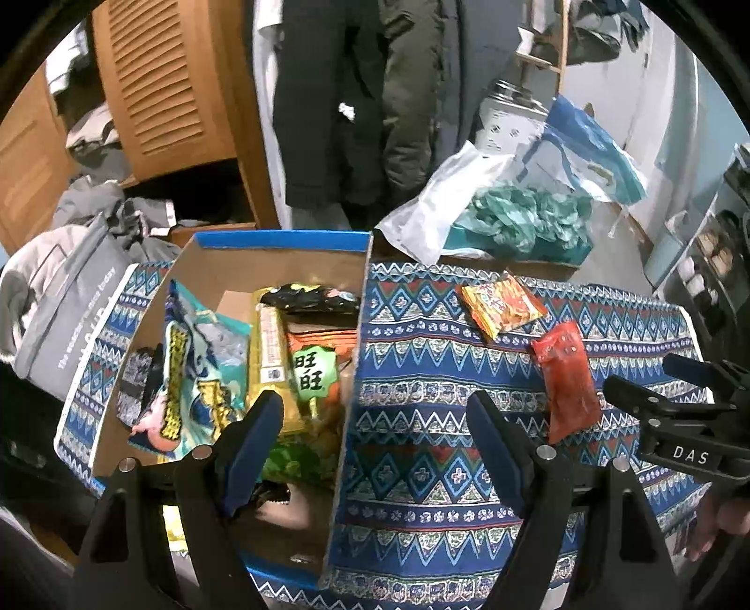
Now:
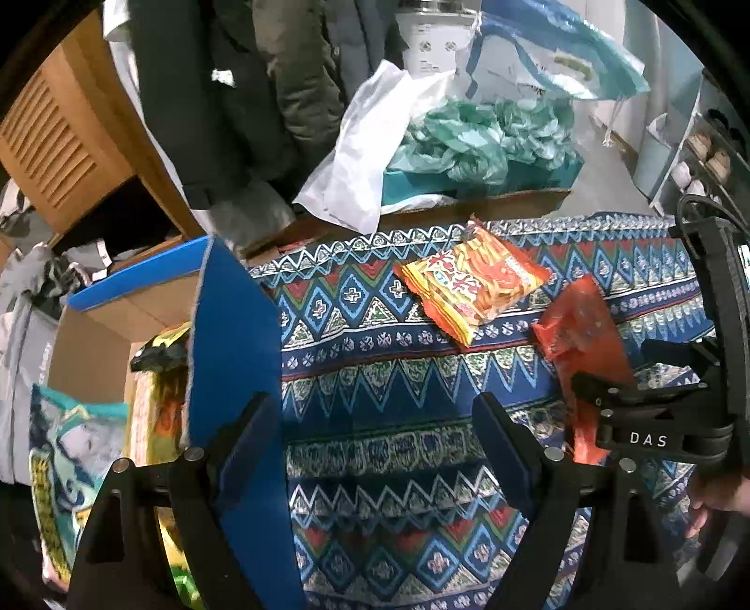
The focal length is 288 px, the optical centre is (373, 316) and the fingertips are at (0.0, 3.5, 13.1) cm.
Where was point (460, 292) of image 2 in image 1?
[494, 307]
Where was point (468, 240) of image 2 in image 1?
[503, 280]
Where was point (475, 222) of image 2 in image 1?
[507, 272]
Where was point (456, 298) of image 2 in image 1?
[491, 310]
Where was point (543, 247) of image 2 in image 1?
[547, 298]
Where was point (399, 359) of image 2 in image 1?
[451, 340]
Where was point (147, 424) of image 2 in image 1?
[278, 337]
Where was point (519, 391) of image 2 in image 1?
[517, 379]
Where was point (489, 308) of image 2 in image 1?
[507, 323]
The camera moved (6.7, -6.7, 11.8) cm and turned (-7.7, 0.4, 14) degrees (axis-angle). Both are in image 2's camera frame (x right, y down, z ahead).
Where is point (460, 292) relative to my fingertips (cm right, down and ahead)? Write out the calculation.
Match in image 1: (494, 307)
Lens distortion: small
With the camera's turn undone = (494, 307) rotated by (7.7, -0.4, -14) degrees = (483, 239)
Shift in y = 239 - 292 = -53 px
Pixels from centre = 239 - 316 = -77 px
Depth = (focal length * move down - pixels from centre * move ahead) / shift = (288 * (-6.7) - (-77) * 11.8) / (-53) = (-1929.6 - (-908.6)) / (-53) = -1021 / (-53) = 19.3 cm
Right of the camera ≈ 6.0 cm
Down from the camera ≈ -1.7 cm
From the fingertips = (right, down, depth) - fingertips = (6.0, -1.7, 19.3) - (0.0, 3.5, 13.1) = (6.0, -5.2, 6.2) cm
Between the fingers? no
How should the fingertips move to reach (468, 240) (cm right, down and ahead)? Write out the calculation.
Match in image 1: (503, 280)
Lens distortion: too large to triangulate
Depth ≈ 19.2 cm
Right of the camera ≈ 6.8 cm
Down from the camera ≈ -5.4 cm
From the fingertips = (right, down, depth) - fingertips = (6.8, -5.4, 19.2) - (0.0, 3.5, 13.1) = (6.8, -8.9, 6.1) cm
Between the fingers? no
